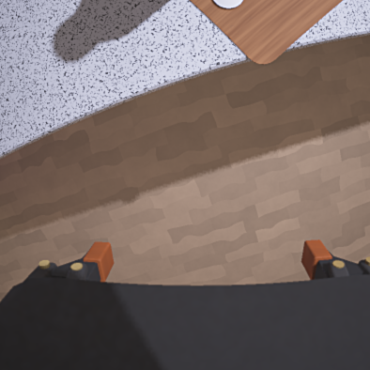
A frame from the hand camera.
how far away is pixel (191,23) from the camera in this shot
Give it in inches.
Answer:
7.5 inches
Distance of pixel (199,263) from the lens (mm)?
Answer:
948 millimeters
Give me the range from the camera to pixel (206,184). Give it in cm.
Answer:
86.6 centimeters
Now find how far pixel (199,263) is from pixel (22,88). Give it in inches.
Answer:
32.9 inches
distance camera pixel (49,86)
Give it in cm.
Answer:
21.0 centimeters
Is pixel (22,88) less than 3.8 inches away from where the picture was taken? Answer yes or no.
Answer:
no
